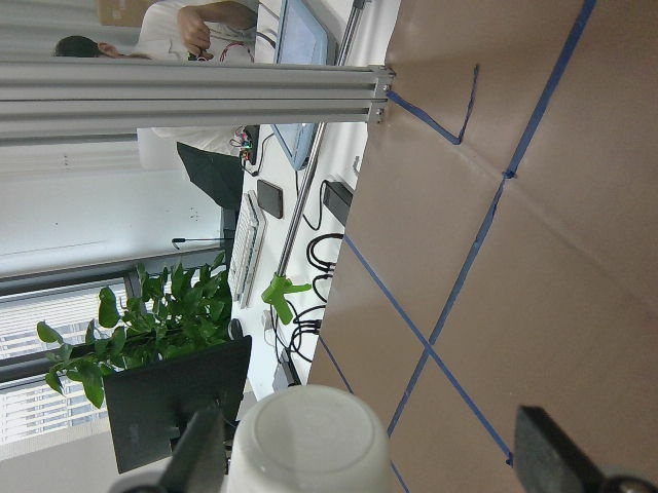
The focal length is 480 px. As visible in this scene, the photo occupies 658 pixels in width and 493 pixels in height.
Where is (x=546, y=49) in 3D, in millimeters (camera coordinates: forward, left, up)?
(401, -181, 165)

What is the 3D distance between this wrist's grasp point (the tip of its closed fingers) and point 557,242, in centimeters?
32.4

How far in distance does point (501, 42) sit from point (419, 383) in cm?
42.1

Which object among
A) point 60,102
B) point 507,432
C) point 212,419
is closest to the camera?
point 212,419

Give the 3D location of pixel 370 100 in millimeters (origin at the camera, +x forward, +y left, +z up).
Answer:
(582, -48, 178)

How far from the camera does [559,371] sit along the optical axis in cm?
43.5

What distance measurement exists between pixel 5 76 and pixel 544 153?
0.468 m

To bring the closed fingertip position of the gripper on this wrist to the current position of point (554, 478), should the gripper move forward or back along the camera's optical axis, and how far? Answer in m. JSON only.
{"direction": "back", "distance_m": 0.042}

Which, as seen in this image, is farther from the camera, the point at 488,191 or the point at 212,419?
the point at 488,191

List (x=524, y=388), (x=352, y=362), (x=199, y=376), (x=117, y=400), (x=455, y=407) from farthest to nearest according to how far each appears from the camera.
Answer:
(x=199, y=376) > (x=117, y=400) > (x=352, y=362) > (x=455, y=407) > (x=524, y=388)

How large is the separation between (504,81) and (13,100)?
440mm

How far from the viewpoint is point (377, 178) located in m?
0.651

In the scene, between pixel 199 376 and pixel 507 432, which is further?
pixel 199 376

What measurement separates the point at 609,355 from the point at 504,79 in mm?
259

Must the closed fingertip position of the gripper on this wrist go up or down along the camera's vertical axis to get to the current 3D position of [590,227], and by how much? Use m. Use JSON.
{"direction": "up", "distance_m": 0.073}

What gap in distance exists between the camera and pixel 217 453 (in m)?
0.138

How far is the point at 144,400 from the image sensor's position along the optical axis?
1036 mm

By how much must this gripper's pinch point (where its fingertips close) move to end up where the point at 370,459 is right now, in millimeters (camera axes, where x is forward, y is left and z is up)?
(1, -2, -14)

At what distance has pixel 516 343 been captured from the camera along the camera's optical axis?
1.559ft

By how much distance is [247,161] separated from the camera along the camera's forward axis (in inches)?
52.65

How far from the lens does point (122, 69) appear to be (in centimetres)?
44.6

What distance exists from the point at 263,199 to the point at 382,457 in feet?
3.686

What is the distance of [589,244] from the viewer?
0.390 metres

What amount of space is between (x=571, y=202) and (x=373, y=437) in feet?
1.034

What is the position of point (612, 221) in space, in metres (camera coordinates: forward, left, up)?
(0.371, -0.218, 0.020)

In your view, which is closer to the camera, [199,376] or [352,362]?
[352,362]

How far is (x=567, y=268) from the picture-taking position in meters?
0.413
